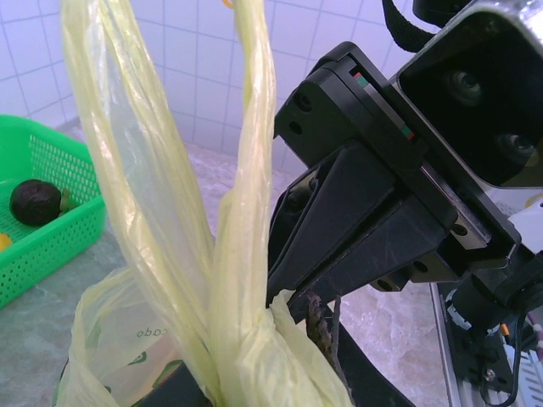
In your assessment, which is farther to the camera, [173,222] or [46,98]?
[46,98]

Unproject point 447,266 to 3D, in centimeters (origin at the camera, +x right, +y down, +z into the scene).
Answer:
(7.3, 2.5, 13.6)

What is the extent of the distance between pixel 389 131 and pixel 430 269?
0.07m

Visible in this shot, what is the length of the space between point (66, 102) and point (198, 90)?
275 millimetres

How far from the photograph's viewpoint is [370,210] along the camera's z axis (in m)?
0.11

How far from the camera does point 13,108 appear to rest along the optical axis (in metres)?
0.57

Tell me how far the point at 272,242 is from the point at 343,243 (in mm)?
37

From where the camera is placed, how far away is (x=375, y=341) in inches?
16.13

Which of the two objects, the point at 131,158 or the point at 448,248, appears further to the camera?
the point at 448,248

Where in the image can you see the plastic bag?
(157, 333)

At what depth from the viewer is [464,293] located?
0.43m

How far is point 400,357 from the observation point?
0.40m

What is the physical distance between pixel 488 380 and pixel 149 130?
0.47 metres

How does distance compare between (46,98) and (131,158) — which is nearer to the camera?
(131,158)

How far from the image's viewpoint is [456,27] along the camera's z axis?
7.1cm

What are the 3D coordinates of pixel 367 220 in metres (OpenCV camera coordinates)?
(0.033, 0.005, 0.112)

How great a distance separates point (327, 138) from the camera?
0.12 meters

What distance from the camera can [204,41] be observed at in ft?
2.11
